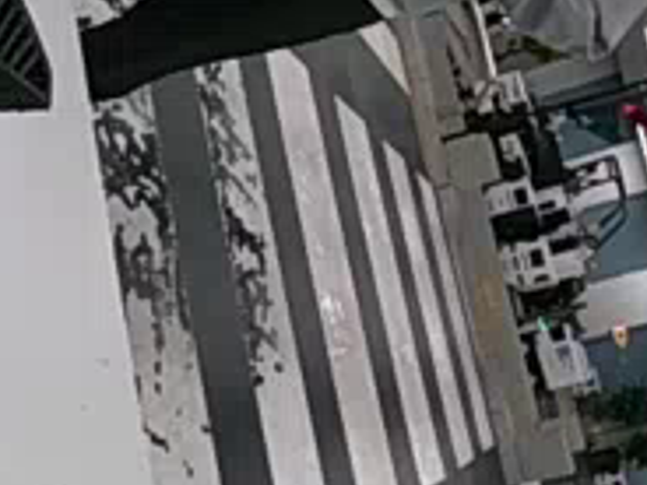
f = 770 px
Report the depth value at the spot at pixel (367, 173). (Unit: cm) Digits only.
458.3
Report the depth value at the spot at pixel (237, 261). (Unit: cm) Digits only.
261.5
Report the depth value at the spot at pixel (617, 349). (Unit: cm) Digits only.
1121.2
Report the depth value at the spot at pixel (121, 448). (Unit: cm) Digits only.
54.9
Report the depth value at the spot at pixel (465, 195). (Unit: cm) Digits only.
754.4
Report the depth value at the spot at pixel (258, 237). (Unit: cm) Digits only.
282.5
